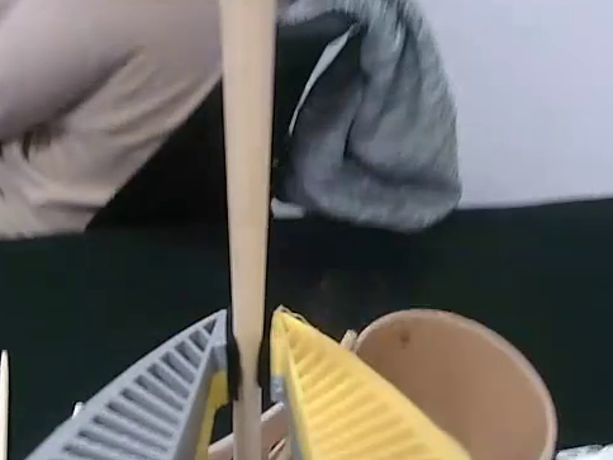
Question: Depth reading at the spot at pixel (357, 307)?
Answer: About 18.7 inches.

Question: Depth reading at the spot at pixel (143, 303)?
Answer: About 17.1 inches.

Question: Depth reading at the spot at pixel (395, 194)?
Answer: About 23.4 inches.

